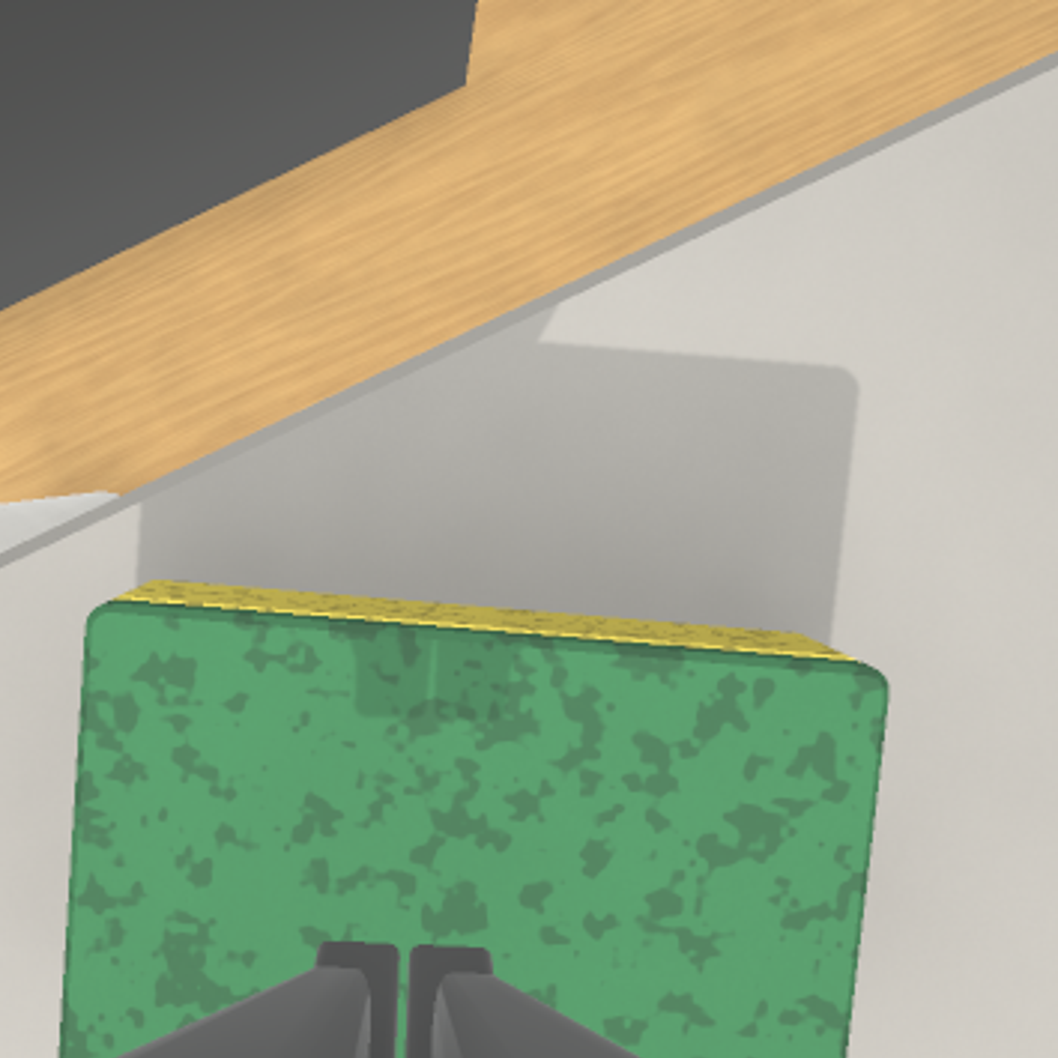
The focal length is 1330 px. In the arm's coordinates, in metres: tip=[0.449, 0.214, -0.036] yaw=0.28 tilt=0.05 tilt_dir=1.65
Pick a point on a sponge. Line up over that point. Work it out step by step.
Sponge: at (479, 817)
Going straight down, the gripper lands at: (403, 918)
Error right in the picture: about 0.009 m
Error up in the picture: about 0.013 m
Picture right, in the arm's axes = (cos(yaw), sin(yaw)) = (cos(0.28), sin(0.28)) = (0.961, 0.276)
Picture up, in the arm's axes = (-sin(yaw), cos(yaw)) = (-0.276, 0.961)
Move = error right * picture right + error up * picture up = 0.009 * (0.961, 0.276) + 0.013 * (-0.276, 0.961) = (0.005, 0.015) m
Goal = tip + move = (0.449, 0.214) + (0.005, 0.015) = (0.454, 0.229) m
Distance to move = sqrt(0.005^2 + 0.015^2) = 0.016 m
Already lined up (within 0.02 m)? 0.016 < 0.02, so yes
